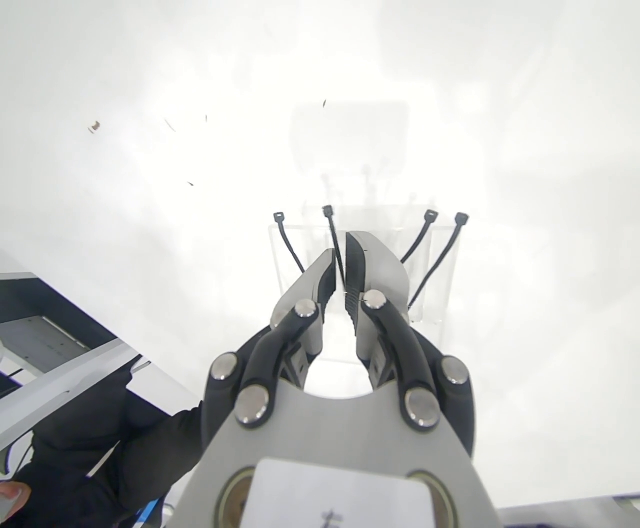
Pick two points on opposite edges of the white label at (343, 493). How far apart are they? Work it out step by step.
Real size ~ 3.4 cm
Endpoints: (249, 493), (430, 493)
Size in pixels = 430 - 249 = 181 px
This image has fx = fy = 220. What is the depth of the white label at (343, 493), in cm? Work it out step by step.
Distance = focal length * real size / size in pixels = 220 * 3.4 / 181 = 4.1 cm
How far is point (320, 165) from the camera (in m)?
0.140
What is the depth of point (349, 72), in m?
0.118
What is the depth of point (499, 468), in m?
0.217
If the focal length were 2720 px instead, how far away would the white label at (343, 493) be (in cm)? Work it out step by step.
Distance = focal length * real size / size in pixels = 2720 * 3.4 / 181 = 51.1 cm
